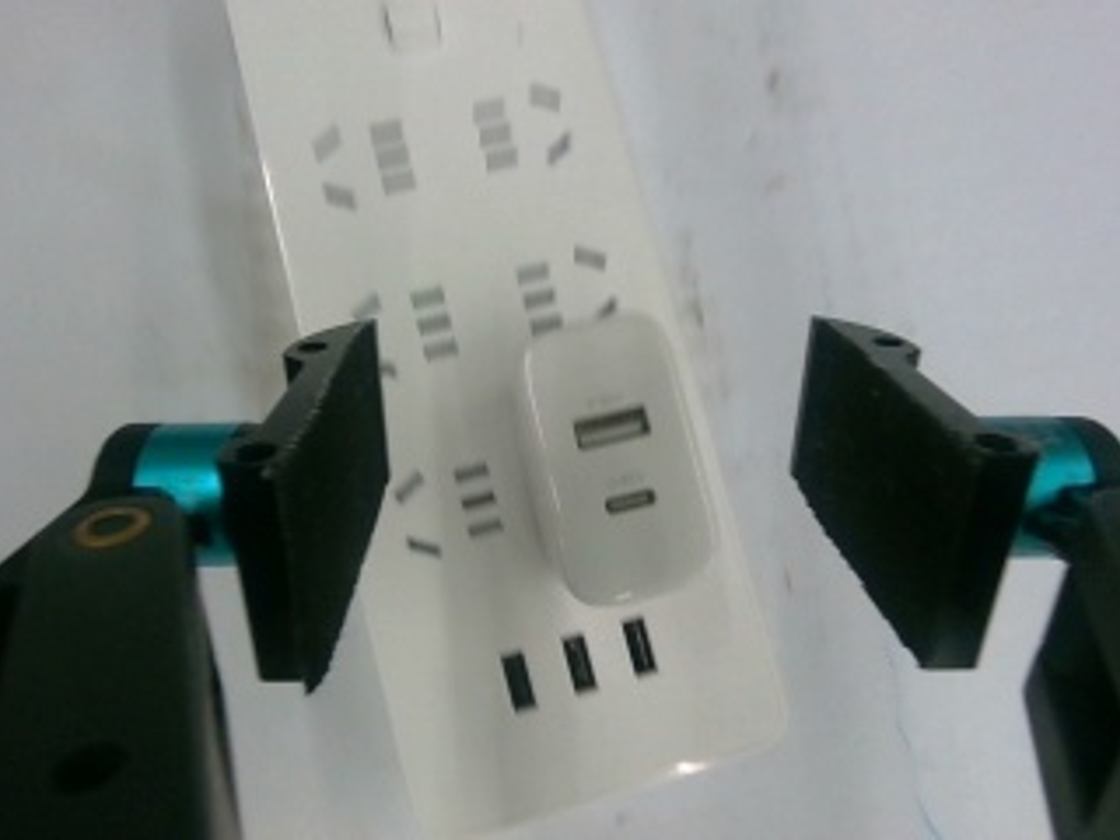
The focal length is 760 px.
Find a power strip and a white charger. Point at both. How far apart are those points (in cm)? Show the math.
Power strip: pixel (463, 225), depth ≈ 18.0 cm
White charger: pixel (617, 477), depth ≈ 17.4 cm
Gap in the image plane ≈ 6.9 cm
Depth gap = 18.0 - 17.4 = 0.6 cm
Distance = sqrt(gap in the image plane^2 + depth gap^2) = sqrt(6.9^2 + 0.6^2) = 6.9 cm
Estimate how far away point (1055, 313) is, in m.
0.219
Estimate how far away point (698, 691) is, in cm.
16.9
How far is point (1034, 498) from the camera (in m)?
0.083
